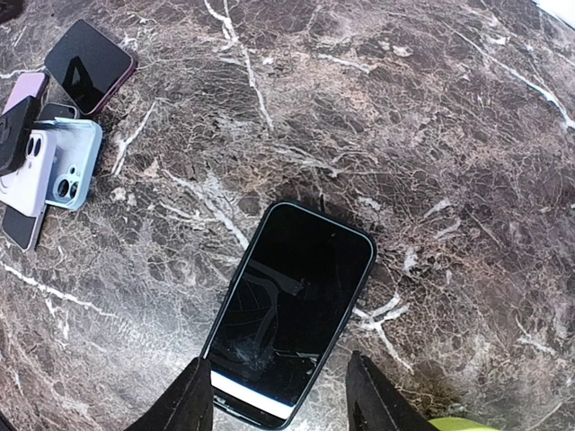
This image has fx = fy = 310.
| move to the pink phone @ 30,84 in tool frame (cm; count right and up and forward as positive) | (-30, +12, +24) |
